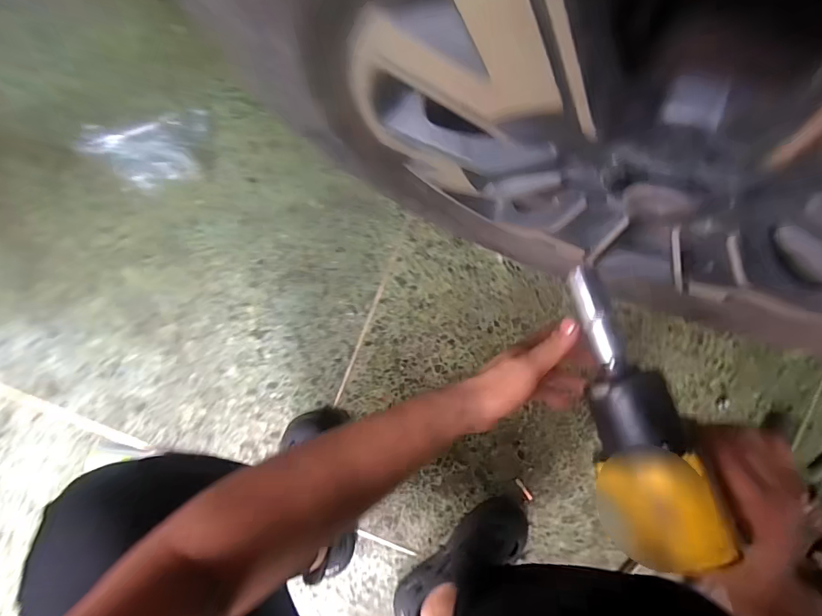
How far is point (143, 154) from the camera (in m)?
0.779
